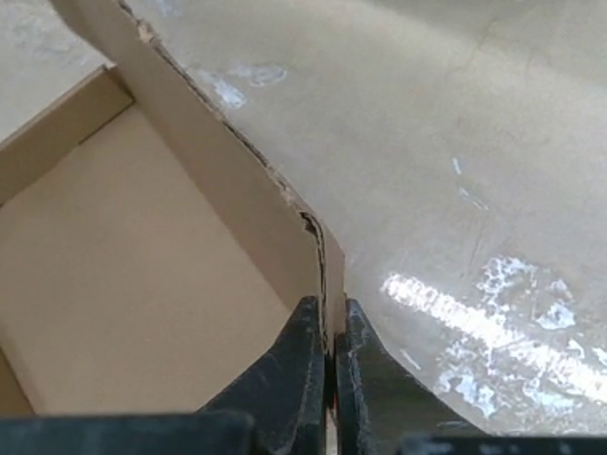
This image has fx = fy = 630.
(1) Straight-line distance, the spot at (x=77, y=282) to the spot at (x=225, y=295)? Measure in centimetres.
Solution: 7.9
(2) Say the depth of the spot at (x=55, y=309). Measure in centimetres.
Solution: 32.2
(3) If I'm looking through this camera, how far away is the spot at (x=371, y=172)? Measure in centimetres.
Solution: 32.3
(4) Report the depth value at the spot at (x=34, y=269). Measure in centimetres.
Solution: 33.0
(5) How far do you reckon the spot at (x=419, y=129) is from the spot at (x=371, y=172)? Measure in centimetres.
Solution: 3.4
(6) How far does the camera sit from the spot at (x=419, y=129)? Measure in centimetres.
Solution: 32.4
